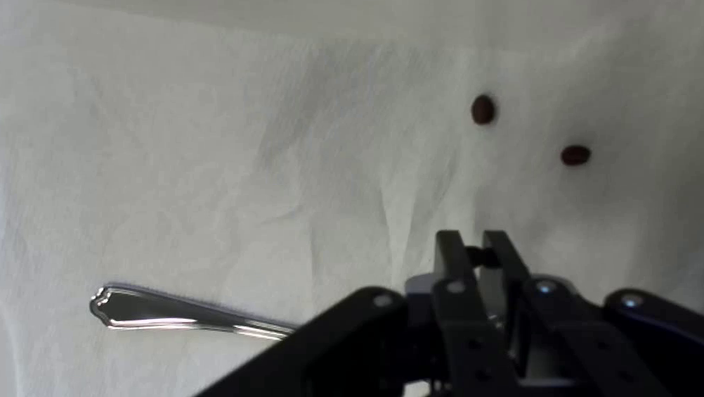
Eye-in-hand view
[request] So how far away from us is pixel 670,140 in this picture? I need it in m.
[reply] Maybe 0.181 metres.
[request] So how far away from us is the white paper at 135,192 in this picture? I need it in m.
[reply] Maybe 0.191 metres.
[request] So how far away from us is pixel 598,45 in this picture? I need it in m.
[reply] Maybe 0.170 metres.
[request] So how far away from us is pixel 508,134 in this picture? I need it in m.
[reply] Maybe 0.181 metres.
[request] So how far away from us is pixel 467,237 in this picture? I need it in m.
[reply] Maybe 0.195 metres.
